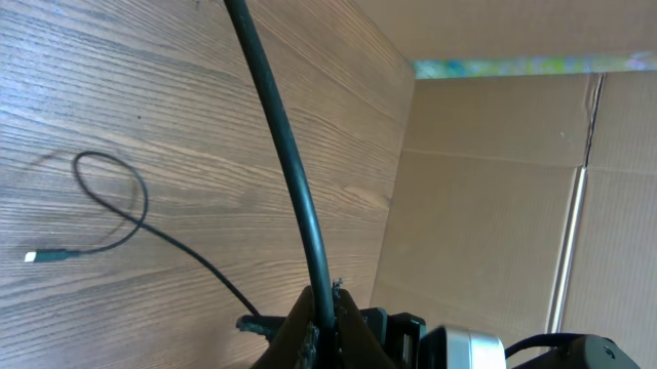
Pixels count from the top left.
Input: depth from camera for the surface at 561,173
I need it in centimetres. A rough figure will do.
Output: 74 cm
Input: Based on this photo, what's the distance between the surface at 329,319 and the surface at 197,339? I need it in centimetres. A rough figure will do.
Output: 52 cm
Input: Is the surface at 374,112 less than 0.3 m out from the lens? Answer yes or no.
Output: no
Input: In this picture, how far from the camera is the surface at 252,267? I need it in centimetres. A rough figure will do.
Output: 57 cm
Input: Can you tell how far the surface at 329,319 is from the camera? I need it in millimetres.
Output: 79 mm
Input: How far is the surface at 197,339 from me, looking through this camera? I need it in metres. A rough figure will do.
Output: 0.51 m
